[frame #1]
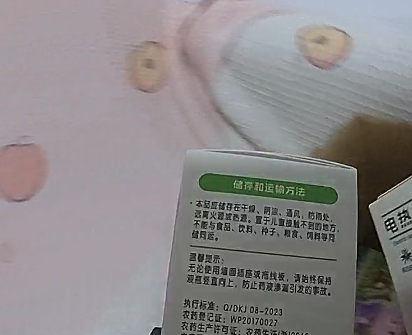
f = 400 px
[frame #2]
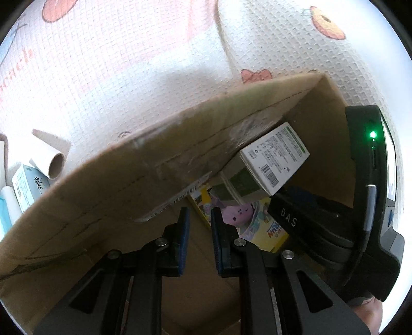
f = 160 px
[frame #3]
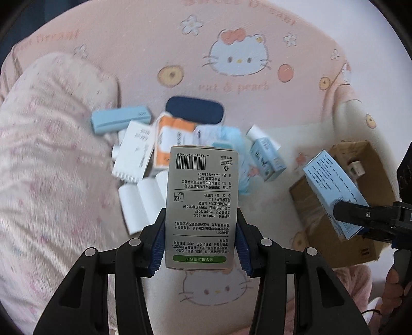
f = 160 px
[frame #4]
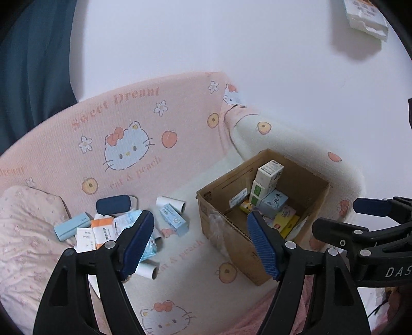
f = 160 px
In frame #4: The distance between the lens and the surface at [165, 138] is 57.2 cm.
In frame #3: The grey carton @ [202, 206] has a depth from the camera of 10.4 cm.
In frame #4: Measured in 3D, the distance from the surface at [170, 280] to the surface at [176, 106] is 59.8 cm.
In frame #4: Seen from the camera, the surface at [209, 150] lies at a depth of 69.2 cm.
